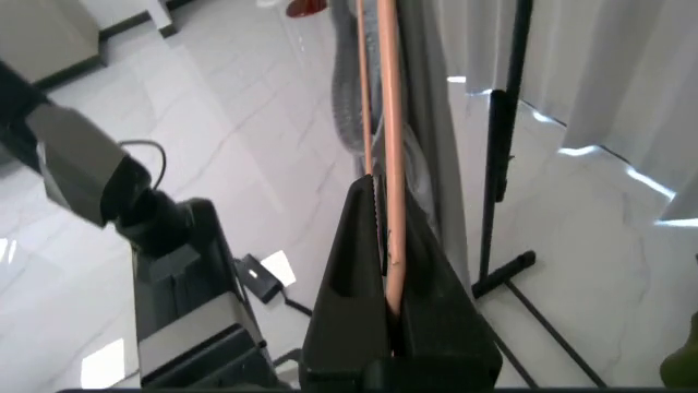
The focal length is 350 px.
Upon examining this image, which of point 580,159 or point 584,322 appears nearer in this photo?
point 584,322

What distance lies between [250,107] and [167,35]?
208.2 cm

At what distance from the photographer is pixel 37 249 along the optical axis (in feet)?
6.044

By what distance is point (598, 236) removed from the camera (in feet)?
3.751

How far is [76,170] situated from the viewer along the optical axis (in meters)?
0.408

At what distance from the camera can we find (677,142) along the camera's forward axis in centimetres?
104.9

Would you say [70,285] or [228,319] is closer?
[228,319]

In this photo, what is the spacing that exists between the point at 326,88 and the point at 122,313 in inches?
60.90

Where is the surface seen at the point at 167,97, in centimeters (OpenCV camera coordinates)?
(-135.3, -74.8, 263.5)

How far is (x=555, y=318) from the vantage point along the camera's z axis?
1.032m

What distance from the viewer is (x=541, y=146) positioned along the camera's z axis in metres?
1.424

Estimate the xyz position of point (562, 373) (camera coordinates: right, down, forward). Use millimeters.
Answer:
(585, 481, 944)

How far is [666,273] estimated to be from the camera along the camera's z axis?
1.023 metres

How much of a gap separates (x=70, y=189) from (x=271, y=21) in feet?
9.987

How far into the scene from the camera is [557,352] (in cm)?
97.9

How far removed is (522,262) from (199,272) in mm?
1006

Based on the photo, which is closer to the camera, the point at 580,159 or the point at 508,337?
the point at 508,337

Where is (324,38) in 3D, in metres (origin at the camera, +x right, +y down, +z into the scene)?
(-0.164, -1.147, 2.547)

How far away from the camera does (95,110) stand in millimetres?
2846

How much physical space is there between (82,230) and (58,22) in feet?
7.513

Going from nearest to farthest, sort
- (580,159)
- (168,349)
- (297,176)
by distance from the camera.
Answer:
(168,349) < (580,159) < (297,176)

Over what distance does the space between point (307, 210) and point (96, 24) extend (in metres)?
3.705

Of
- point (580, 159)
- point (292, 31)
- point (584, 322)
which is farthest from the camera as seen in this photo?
point (292, 31)
